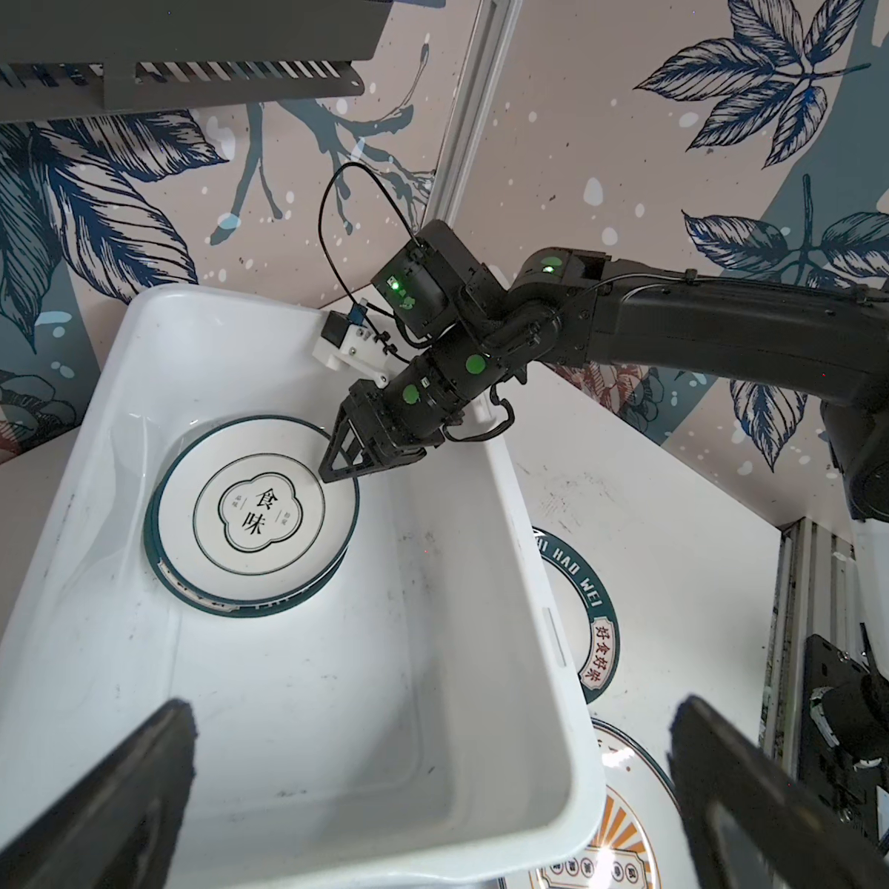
Prompt: Lateral offset, tool tip to the white plate at x=262, y=515 in m? Leave out the unit. Use signs: + is right.
Response: -0.156

Prompt: Is the gap between the fingertips and the green-rimmed plate at x=246, y=608 smaller than 0.29 metres? Answer yes or no.
Response: No.

Prompt: Estimate how much forward motion is left before the fingertips draw level with the white plate at x=262, y=515. (in m) Leave out the unit.
Response: 0.338

